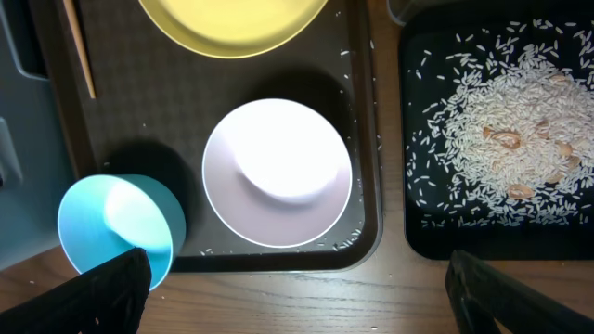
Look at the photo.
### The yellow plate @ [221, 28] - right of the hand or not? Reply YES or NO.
NO

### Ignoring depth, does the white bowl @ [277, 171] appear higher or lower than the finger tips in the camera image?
Higher

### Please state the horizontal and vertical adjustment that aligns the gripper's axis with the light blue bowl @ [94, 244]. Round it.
Left by 21cm, down by 13cm

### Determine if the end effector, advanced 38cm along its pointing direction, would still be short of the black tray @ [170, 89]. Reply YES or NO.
NO

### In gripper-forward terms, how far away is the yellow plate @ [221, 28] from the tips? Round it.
~22cm

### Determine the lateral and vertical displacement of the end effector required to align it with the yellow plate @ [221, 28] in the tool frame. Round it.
Left by 7cm, up by 7cm

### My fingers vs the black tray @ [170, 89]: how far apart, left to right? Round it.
Left by 12cm

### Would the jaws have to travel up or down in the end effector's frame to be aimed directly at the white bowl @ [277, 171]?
Down

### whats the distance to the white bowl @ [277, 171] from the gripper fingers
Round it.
~19cm

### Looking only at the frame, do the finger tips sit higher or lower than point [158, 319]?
Higher

